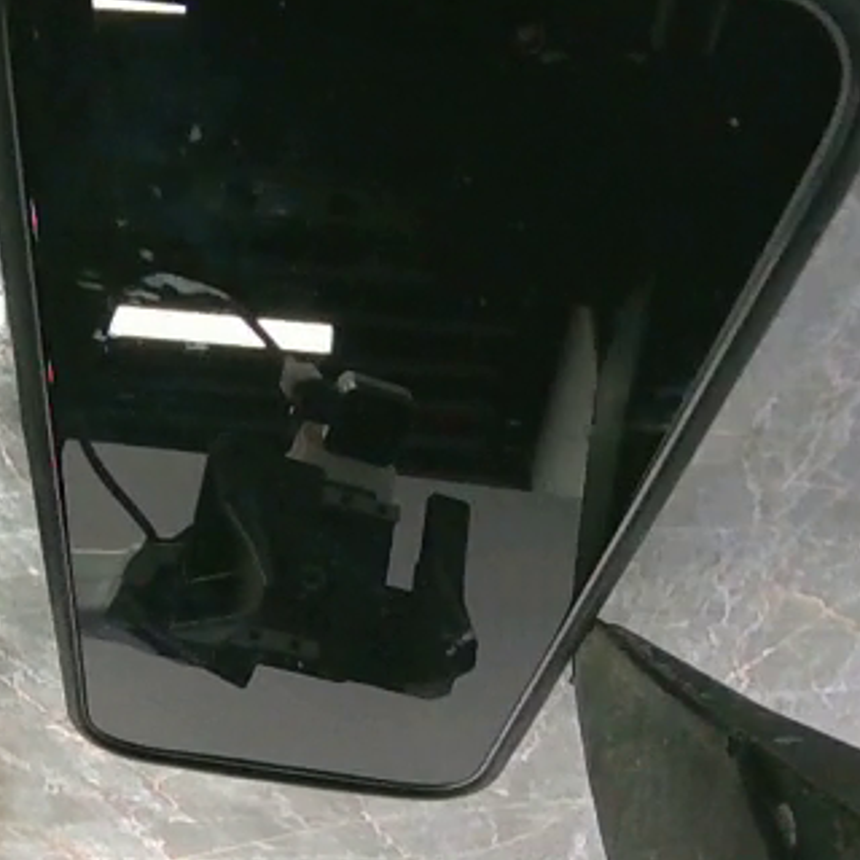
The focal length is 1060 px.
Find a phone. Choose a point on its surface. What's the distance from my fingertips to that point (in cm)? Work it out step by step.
Where the fingertips would meet: at (267, 646), depth ≈ 14.9 cm
Phone: at (415, 181), depth ≈ 9.5 cm
Ahead = object depth - fingertip depth = 9.5 - 14.9 = -5.4 cm
Right of the fingertips ≈ 1.4 cm
Down from the fingertips ≈ -4.9 cm
Total distance = √(ahead² + right² + down²) = √((-5.4)² + 1.4² + (-4.9)²) = 7.4 cm
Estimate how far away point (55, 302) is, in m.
0.11
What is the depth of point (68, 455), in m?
0.13
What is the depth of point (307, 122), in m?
0.09
